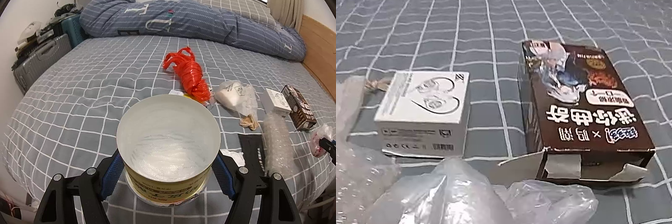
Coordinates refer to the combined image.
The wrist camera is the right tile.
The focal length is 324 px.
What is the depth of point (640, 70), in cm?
37.0
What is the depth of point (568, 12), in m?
0.52
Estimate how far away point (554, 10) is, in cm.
51.8
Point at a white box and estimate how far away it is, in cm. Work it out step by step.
Location: (425, 116)
Opposite edges: (376, 111), (468, 116)
Apparent span = sqrt((468 - 376)**2 + (116 - 111)**2) = 92 px
True span ~ 7.5 cm
Distance from the camera = focal length * true span / apparent span = 324 * 7.5 / 92 = 26.4 cm
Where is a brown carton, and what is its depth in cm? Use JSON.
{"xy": [585, 116], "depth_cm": 24.0}
